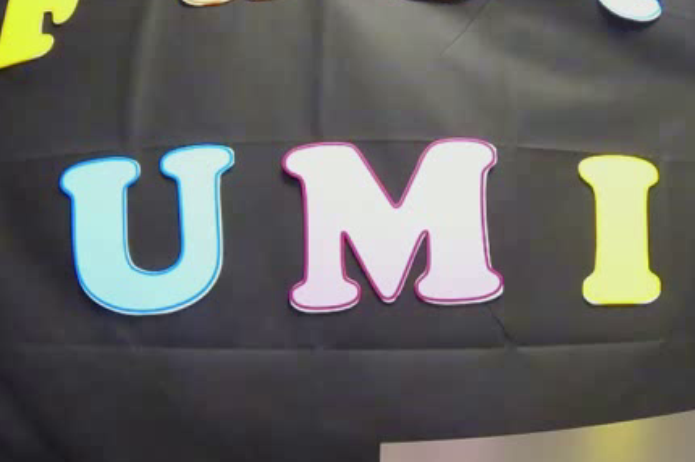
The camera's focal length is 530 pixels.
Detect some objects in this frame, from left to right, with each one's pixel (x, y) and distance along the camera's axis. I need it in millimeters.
1. blue letter: [97, 188]; 803 mm
2. pink letter: [443, 204]; 849 mm
3. yellow letter: [621, 275]; 870 mm

